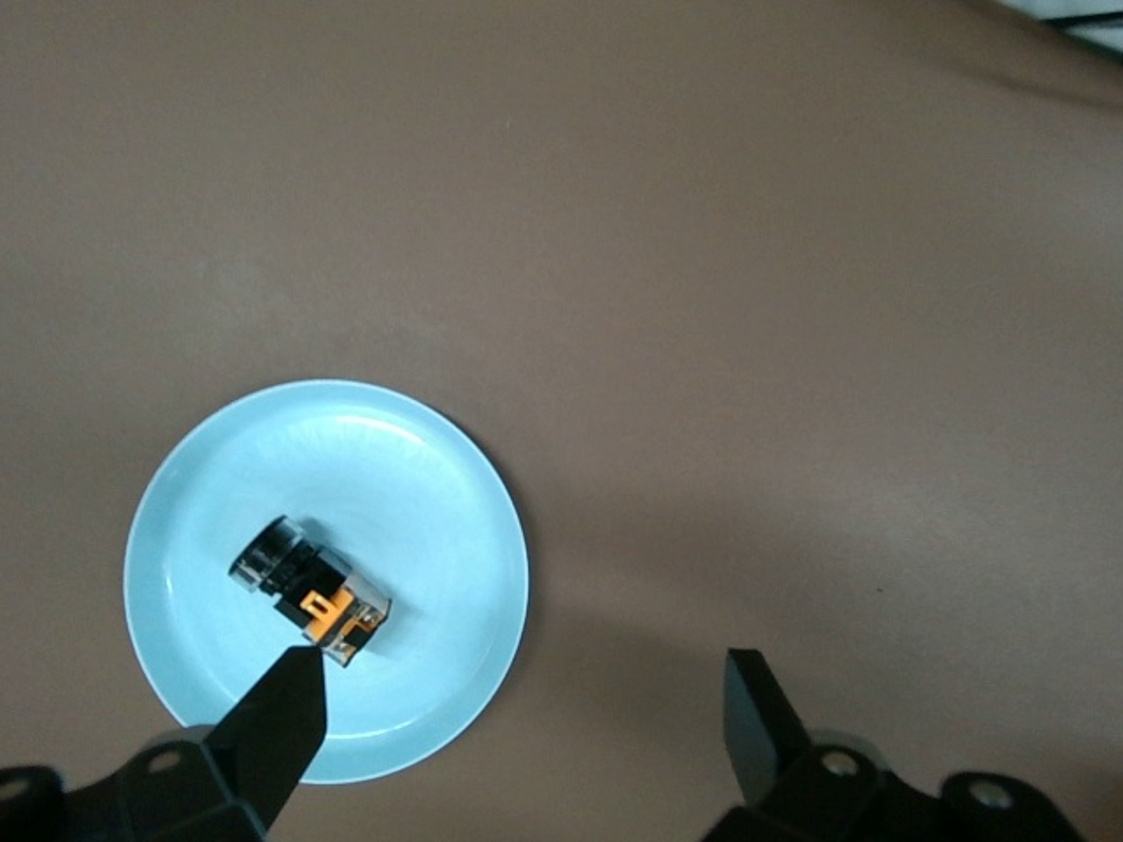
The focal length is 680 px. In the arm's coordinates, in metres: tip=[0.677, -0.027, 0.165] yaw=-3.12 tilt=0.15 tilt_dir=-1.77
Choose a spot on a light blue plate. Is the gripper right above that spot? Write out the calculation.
Light blue plate: at (406, 476)
Going straight down, the gripper lands at: (536, 575)
Error right in the image ≈ -0.061 m
Error up in the image ≈ 0.049 m
Image right, in the arm's axes = (cos(yaw), sin(yaw)) = (cos(-3.12), sin(-3.12)) = (-1.000, -0.022)
Image up, in the arm's axes = (-sin(yaw), cos(yaw)) = (0.022, -1.000)
Move = error right × image right + error up × image up = -0.061 × (-1.000, -0.022) + 0.049 × (0.022, -1.000) = (0.062, -0.048) m
Target = tip + move = (0.677, -0.027) + (0.062, -0.048) = (0.739, -0.075) m
Length of the move = √(0.062² + (-0.048)²) = 0.078 m
Lined up (within 0.02 m)? 0.078 ≥ 0.02, so no
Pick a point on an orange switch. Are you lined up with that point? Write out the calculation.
Orange switch: at (313, 599)
Going straight down, the gripper lands at: (536, 575)
Error right in the image ≈ -0.096 m
Error up in the image ≈ -0.003 m
Image right, in the arm's axes = (cos(yaw), sin(yaw)) = (cos(-3.12), sin(-3.12)) = (-1.000, -0.022)
Image up, in the arm's axes = (-sin(yaw), cos(yaw)) = (0.022, -1.000)
Move = error right × image right + error up × image up = -0.096 × (-1.000, -0.022) + (-0.003) × (0.022, -1.000) = (0.096, 0.005) m
Target = tip + move = (0.677, -0.027) + (0.096, 0.005) = (0.773, -0.022) m
Length of the move = √(0.096² + 0.005²) = 0.096 m
Lined up (within 0.02 m)? 0.096 ≥ 0.02, so no
